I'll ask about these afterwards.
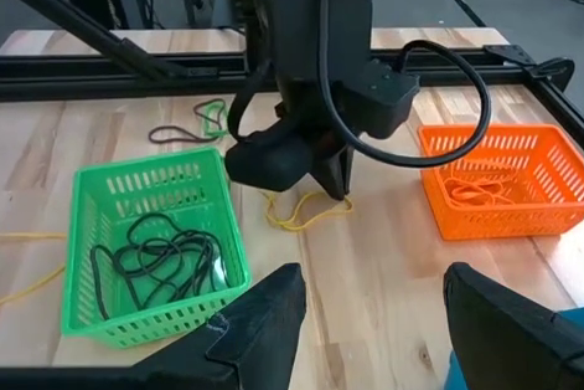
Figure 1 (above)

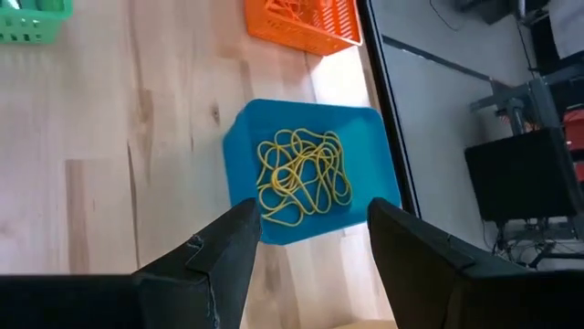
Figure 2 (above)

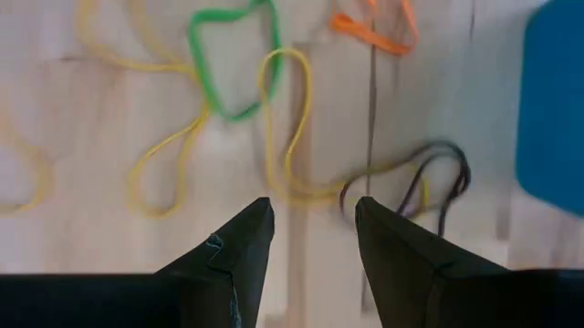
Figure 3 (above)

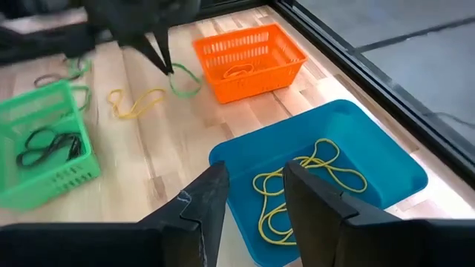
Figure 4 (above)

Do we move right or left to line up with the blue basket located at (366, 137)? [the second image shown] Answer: right
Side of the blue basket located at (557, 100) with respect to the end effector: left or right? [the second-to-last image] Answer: right
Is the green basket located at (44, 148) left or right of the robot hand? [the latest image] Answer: left
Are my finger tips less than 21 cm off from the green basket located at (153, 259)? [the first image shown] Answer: no
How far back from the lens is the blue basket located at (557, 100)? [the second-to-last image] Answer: 14.3 cm
